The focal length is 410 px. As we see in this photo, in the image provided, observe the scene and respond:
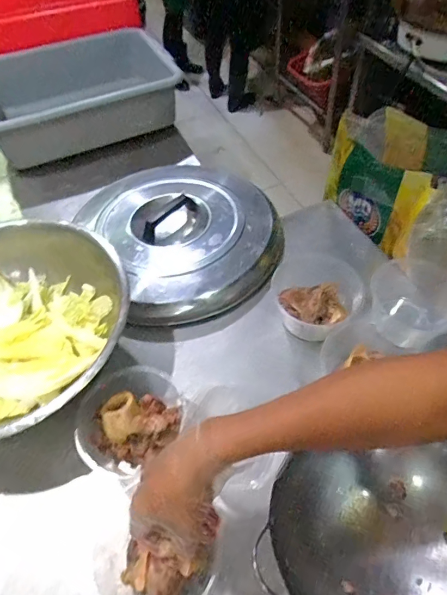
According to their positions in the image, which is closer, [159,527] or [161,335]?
[159,527]

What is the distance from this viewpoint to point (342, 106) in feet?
6.093

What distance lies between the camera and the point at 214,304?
2.435 ft

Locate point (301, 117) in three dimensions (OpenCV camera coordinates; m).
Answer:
(0.461, -1.069, 2.377)

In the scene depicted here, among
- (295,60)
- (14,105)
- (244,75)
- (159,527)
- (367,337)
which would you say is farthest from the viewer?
(244,75)

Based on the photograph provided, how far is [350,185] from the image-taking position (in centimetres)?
80.2

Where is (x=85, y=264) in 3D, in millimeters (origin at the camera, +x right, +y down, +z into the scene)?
(-241, -59, 730)

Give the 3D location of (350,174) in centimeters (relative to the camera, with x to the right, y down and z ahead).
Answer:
(24.6, -23.8, 77.9)

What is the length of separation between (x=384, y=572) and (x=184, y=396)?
13.55 inches

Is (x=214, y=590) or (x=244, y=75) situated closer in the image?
(x=214, y=590)

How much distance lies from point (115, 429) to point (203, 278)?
11.27 inches

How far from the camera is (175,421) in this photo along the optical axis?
58.5 cm

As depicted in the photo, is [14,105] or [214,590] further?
[14,105]

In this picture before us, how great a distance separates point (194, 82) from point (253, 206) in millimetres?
2114

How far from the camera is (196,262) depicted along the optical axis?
754 mm

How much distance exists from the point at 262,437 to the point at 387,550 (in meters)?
0.297

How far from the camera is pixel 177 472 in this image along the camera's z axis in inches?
15.67

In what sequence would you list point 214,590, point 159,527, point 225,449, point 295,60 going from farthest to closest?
point 295,60 > point 214,590 > point 159,527 > point 225,449

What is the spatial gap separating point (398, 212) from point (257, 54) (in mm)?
2014

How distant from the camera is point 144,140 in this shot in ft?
3.417

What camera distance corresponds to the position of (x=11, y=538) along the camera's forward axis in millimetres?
572

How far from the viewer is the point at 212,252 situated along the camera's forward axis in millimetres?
759

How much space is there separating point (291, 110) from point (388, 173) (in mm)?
1926
